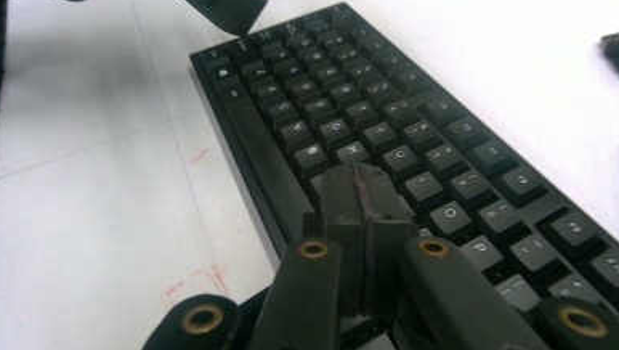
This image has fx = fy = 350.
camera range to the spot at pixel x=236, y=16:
160 millimeters.
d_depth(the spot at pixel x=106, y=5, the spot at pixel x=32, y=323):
163 millimeters.
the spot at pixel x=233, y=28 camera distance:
163 millimeters.
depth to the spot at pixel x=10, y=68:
270 millimeters.
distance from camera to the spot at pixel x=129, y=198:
193 millimeters.
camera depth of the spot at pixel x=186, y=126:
224 millimeters.
